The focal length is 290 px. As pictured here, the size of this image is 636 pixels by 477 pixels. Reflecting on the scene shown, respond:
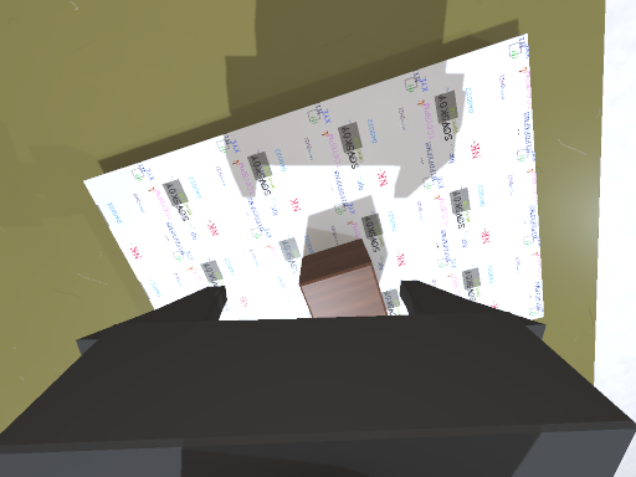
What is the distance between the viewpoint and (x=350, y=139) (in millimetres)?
151

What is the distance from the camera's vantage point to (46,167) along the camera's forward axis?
0.557ft

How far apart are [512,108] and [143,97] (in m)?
0.195

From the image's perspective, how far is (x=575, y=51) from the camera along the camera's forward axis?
0.490ft

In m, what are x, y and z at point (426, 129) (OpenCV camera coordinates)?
(0.056, -0.056, 0.149)

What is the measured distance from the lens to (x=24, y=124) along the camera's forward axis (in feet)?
0.532

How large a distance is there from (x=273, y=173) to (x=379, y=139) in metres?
0.059

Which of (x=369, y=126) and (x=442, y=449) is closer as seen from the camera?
(x=442, y=449)

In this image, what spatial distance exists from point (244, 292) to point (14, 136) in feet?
0.520

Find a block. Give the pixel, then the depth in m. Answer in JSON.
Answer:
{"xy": [340, 282], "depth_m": 0.137}

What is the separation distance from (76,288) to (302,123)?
189 mm

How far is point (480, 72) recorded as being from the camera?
0.460ft

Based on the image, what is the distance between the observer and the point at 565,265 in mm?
188

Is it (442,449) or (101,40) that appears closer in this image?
(442,449)

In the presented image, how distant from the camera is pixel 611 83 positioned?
3.101ft

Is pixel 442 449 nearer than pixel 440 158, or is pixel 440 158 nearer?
pixel 442 449

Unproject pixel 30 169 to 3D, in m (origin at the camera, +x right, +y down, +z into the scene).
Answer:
(-0.171, -0.041, 0.170)

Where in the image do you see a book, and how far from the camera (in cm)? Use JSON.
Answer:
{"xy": [345, 181], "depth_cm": 15.8}

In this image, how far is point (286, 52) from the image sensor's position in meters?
0.150
